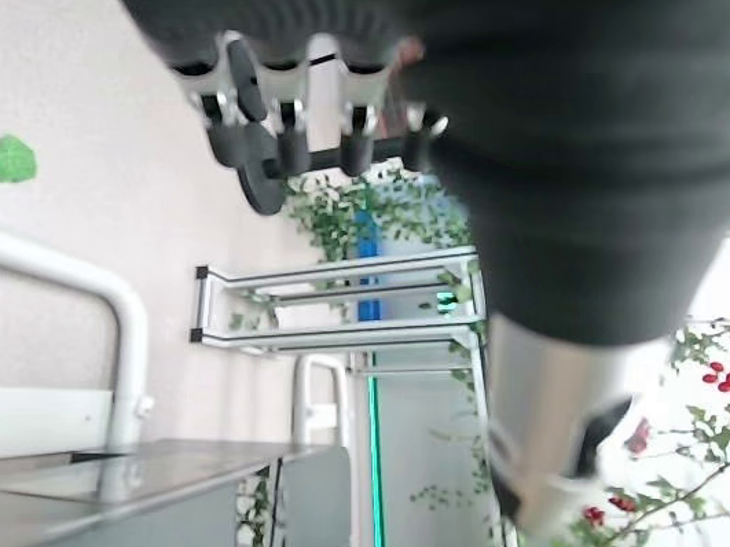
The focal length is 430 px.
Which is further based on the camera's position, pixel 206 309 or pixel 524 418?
pixel 206 309

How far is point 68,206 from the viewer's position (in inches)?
25.73

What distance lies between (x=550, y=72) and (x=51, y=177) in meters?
0.772

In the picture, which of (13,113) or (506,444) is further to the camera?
(13,113)

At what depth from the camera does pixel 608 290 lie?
7.0 cm

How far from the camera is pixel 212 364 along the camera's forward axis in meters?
0.918

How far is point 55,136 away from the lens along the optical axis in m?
0.657

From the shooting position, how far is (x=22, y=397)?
0.516 metres

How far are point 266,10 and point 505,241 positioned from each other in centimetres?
6.2

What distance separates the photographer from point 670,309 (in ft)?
0.235

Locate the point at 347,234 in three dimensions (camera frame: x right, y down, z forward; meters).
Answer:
(-0.074, -0.157, 1.747)

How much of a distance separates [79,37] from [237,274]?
55.3cm

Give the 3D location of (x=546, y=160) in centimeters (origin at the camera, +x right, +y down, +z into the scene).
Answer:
(2.5, -1.6, 6.3)

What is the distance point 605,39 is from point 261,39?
0.074 metres

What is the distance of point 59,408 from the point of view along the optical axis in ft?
1.825

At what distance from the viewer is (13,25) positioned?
0.623m

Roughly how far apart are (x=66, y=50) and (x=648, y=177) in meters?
0.907

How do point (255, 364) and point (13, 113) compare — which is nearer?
point (13, 113)

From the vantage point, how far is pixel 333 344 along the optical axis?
0.951 m

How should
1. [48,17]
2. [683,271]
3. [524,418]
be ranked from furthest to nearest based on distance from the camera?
[48,17] → [524,418] → [683,271]

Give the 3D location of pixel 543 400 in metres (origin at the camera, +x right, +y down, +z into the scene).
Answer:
(0.036, 0.025, 0.086)

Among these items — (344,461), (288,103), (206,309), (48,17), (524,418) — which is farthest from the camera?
(206,309)

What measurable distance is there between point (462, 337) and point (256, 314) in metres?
0.555
